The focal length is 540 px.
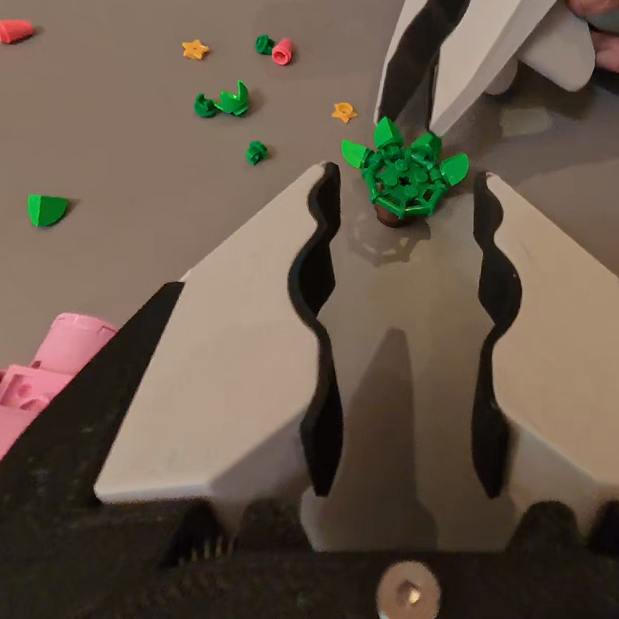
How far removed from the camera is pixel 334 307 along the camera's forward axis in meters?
0.184

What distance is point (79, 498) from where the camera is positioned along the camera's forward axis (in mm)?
72

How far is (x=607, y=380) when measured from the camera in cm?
7.2

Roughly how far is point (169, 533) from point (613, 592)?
4.6cm

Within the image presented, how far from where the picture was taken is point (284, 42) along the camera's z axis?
22.0 cm

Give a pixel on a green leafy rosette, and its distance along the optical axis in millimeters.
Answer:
[403,177], 183 millimeters

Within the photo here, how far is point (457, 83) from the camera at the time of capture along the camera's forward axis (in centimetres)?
15.9

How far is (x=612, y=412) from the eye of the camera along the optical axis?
0.223 ft

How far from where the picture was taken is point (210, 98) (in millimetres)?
213

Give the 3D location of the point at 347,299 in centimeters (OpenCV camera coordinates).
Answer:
(1.4, -0.4, 18.5)

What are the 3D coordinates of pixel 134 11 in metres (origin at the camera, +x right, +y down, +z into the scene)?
(-0.071, -0.126, 0.228)

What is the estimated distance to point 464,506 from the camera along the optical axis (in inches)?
6.38
